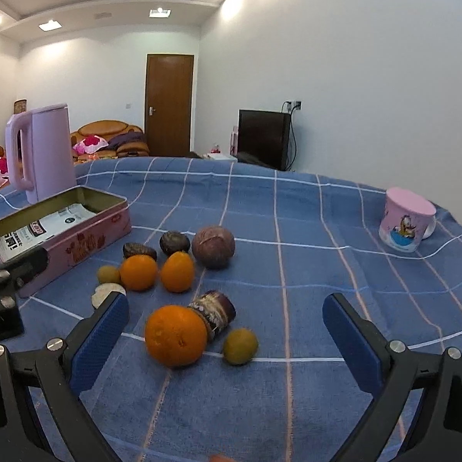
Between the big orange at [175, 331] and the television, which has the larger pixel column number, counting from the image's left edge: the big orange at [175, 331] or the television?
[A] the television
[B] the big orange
A
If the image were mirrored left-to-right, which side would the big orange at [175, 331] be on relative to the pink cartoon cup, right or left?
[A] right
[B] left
A
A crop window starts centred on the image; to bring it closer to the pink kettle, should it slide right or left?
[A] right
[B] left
B
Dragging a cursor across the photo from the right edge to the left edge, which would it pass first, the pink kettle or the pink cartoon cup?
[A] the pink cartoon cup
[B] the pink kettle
A
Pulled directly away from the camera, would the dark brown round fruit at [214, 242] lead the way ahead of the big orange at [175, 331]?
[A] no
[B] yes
B
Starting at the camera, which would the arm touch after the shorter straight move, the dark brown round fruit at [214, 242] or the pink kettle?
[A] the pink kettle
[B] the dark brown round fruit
B
